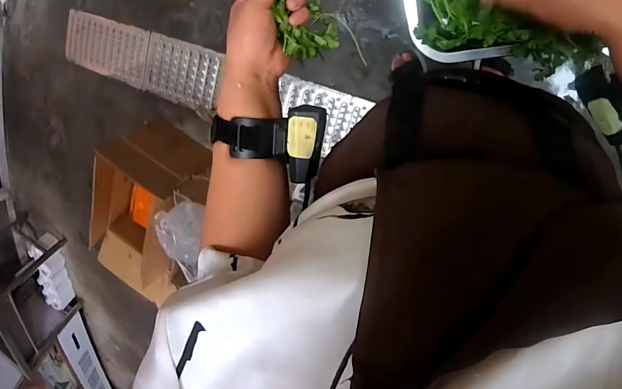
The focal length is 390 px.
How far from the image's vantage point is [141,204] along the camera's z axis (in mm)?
1535

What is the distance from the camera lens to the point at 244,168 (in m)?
0.346

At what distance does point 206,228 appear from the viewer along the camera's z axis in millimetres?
362

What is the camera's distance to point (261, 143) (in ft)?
1.122

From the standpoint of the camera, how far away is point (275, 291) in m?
0.165

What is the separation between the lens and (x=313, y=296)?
0.162 metres

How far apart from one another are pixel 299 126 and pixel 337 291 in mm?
211

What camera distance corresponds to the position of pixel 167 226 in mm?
1147

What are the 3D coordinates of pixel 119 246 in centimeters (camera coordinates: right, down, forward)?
(-85.7, 24.5, 153.1)

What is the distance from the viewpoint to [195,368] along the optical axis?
17.1 centimetres

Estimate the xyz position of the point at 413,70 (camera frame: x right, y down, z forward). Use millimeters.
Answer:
(121, -151, 437)

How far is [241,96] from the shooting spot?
332 mm

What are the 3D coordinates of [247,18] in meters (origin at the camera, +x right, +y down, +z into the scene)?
(-0.064, -0.153, 0.318)
